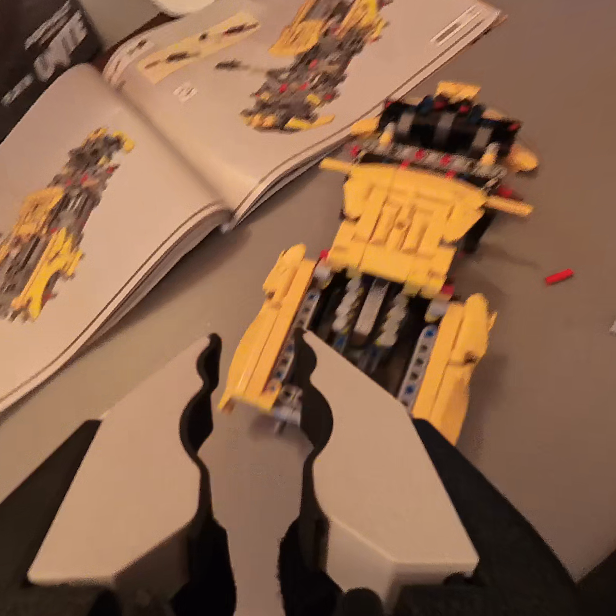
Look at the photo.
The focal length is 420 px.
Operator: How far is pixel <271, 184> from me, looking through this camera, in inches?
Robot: Roughly 12.0in.
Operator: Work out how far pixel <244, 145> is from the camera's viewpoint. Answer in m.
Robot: Maybe 0.318m.
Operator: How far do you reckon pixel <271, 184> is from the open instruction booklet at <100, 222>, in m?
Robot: Looks like 0.124m.
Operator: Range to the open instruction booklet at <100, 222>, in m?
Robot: Somewhere near 0.295m.
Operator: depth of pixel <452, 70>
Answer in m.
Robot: 0.355m from the camera.
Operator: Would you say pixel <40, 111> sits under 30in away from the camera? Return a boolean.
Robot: true
